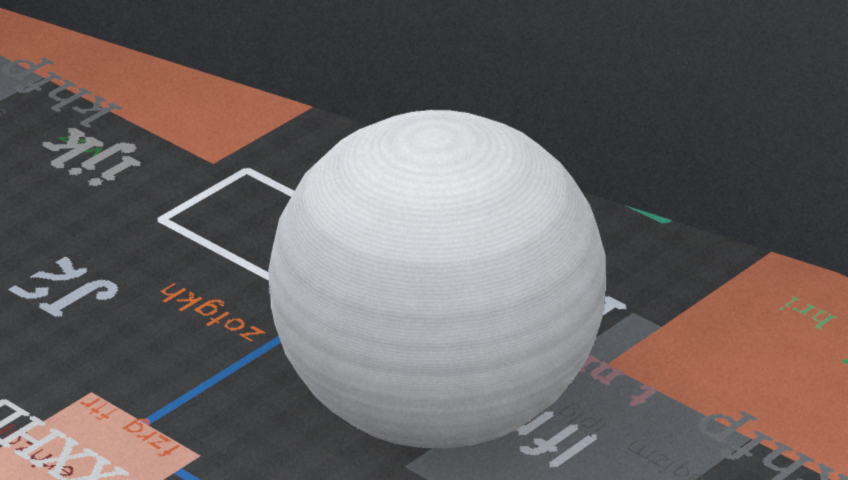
> Quick one: depth of the ball seen at 437,279?
~25.4 inches
> Depth estimate for point 616,94, please.
~29.4 inches
> Estimate the real-world distance between point 407,91 and the ball seen at 437,279.
~5.5 inches
> In this picture, how far from the camera is point 838,186?
~28.6 inches
> How distant is point 61,153 from point 616,94?
~5.1 inches
> Taking depth into account, what's the distance between point 838,186 and point 621,130?
~2.1 inches
